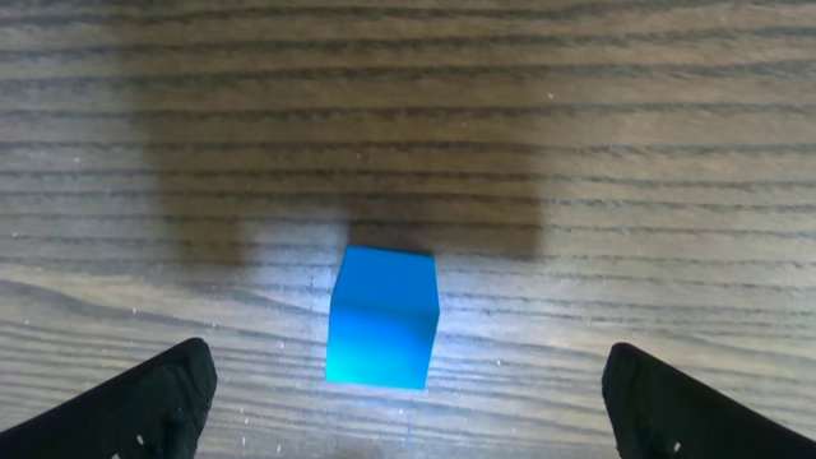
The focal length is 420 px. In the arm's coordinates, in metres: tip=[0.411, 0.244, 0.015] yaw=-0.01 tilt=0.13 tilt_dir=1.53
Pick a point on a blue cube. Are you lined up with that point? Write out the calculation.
Blue cube: at (384, 316)
Where the gripper would land: (407, 352)
Offset right in the picture: about -0.006 m
Offset up in the picture: about 0.009 m
Picture right, in the arm's axes = (cos(yaw), sin(yaw)) = (cos(-0.01), sin(-0.01)) = (1.000, -0.010)
Picture up, in the arm's axes = (-sin(yaw), cos(yaw)) = (0.010, 1.000)
Move = offset right * picture right + offset up * picture up = -0.006 * (1.000, -0.010) + 0.009 * (0.010, 1.000) = (-0.006, 0.009) m
Target = tip + move = (0.411, 0.244) + (-0.006, 0.009) = (0.405, 0.253) m
Distance to move = sqrt((-0.006)^2 + 0.009^2) = 0.011 m
Lined up (within 0.02 m)? 0.011 < 0.02, so yes
